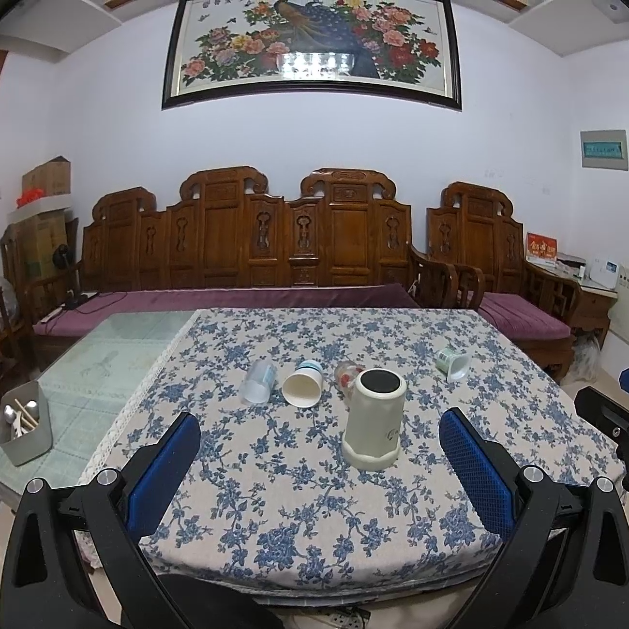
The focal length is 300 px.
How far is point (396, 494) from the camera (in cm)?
35.6
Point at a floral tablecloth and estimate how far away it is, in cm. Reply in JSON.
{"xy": [301, 484], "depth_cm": 37.6}
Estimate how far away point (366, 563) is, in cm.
26.1
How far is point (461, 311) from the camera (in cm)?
99.3
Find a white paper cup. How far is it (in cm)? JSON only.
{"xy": [303, 387], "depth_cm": 52.3}
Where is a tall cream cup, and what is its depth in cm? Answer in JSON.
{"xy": [374, 418], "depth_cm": 36.2}
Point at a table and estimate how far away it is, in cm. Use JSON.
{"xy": [123, 352], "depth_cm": 68.6}
